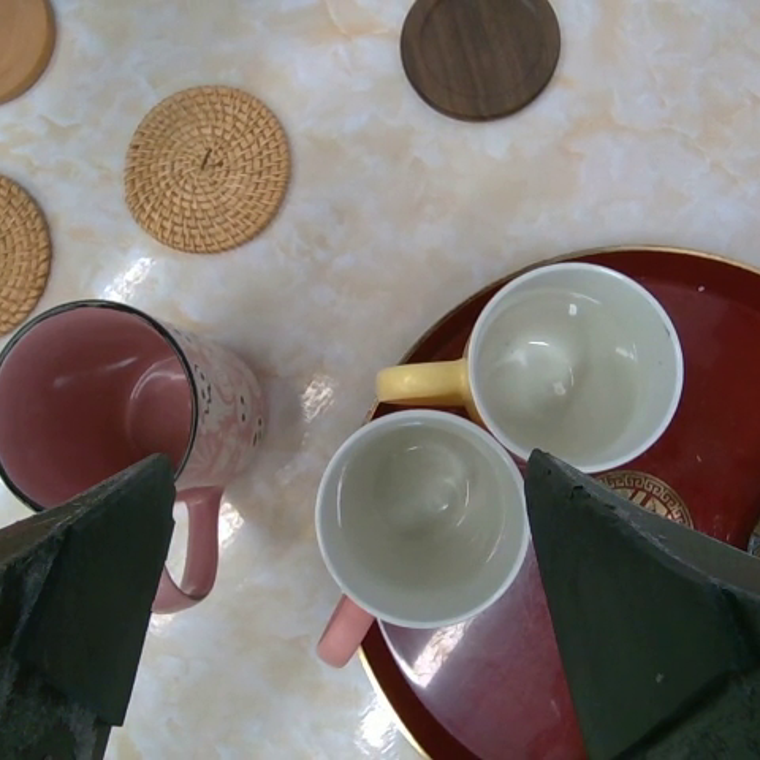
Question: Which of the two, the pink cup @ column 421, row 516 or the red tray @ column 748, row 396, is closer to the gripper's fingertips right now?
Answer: The pink cup

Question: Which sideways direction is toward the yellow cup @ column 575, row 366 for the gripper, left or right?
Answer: Right

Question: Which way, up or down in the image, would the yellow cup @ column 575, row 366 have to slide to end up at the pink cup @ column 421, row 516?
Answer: Down

